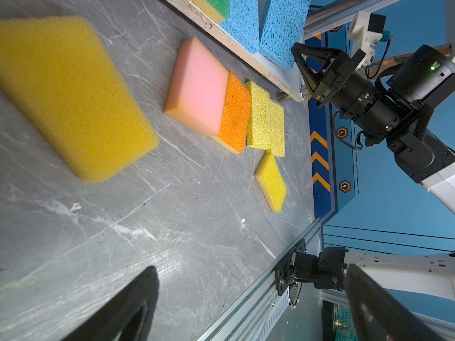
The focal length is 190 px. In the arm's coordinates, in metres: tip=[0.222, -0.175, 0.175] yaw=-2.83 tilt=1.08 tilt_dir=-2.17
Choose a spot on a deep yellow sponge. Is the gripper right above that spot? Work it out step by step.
Deep yellow sponge: pixel (49, 64)
Spot straight below the gripper: (107, 235)
Error right in the picture ~ -0.053 m
Error up in the picture ~ 0.125 m
Picture right, in the arm's axes = (cos(yaw), sin(yaw)) = (cos(-2.83), sin(-2.83)) = (-0.952, -0.307)
Picture up, in the arm's axes = (-sin(yaw), cos(yaw)) = (0.307, -0.952)
Move = error right * picture right + error up * picture up = -0.053 * (-0.952, -0.307) + 0.125 * (0.307, -0.952) = (0.089, -0.103) m
Target = tip + move = (0.222, -0.175) + (0.089, -0.103) = (0.311, -0.278) m
Length of the move = sqrt(0.089**2 + (-0.103)**2) = 0.136 m
Lined up (within 0.02 m)? 0.136 >= 0.02, so no
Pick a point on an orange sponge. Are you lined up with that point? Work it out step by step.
Orange sponge: pixel (231, 136)
Spot straight below the gripper: (107, 235)
Error right in the picture ~ 0.158 m
Error up in the picture ~ 0.121 m
Picture right, in the arm's axes = (cos(yaw), sin(yaw)) = (cos(-2.83), sin(-2.83)) = (-0.952, -0.307)
Picture up, in the arm's axes = (-sin(yaw), cos(yaw)) = (0.307, -0.952)
Move = error right * picture right + error up * picture up = 0.158 * (-0.952, -0.307) + 0.121 * (0.307, -0.952) = (-0.113, -0.164) m
Target = tip + move = (0.222, -0.175) + (-0.113, -0.164) = (0.109, -0.339) m
Length of the move = sqrt((-0.113)**2 + (-0.164)**2) = 0.199 m
Lined up (within 0.02 m)? 0.199 >= 0.02, so no
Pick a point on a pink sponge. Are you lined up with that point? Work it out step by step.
Pink sponge: pixel (195, 100)
Spot straight below the gripper: (107, 235)
Error right in the picture ~ 0.073 m
Error up in the picture ~ 0.146 m
Picture right, in the arm's axes = (cos(yaw), sin(yaw)) = (cos(-2.83), sin(-2.83)) = (-0.952, -0.307)
Picture up, in the arm's axes = (-sin(yaw), cos(yaw)) = (0.307, -0.952)
Move = error right * picture right + error up * picture up = 0.073 * (-0.952, -0.307) + 0.146 * (0.307, -0.952) = (-0.025, -0.161) m
Target = tip + move = (0.222, -0.175) + (-0.025, -0.161) = (0.197, -0.336) m
Length of the move = sqrt((-0.025)**2 + (-0.161)**2) = 0.163 m
Lined up (within 0.02 m)? 0.163 >= 0.02, so no
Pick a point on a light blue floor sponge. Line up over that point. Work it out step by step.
Light blue floor sponge: pixel (285, 13)
Spot straight below the gripper: (107, 235)
Error right in the picture ~ 0.179 m
Error up in the picture ~ 0.298 m
Picture right, in the arm's axes = (cos(yaw), sin(yaw)) = (cos(-2.83), sin(-2.83)) = (-0.952, -0.307)
Picture up, in the arm's axes = (-sin(yaw), cos(yaw)) = (0.307, -0.952)
Move = error right * picture right + error up * picture up = 0.179 * (-0.952, -0.307) + 0.298 * (0.307, -0.952) = (-0.079, -0.339) m
Target = tip + move = (0.222, -0.175) + (-0.079, -0.339) = (0.143, -0.514) m
Length of the move = sqrt((-0.079)**2 + (-0.339)**2) = 0.348 m
Lined up to begin with (within 0.02 m)? 0.348 >= 0.02, so no
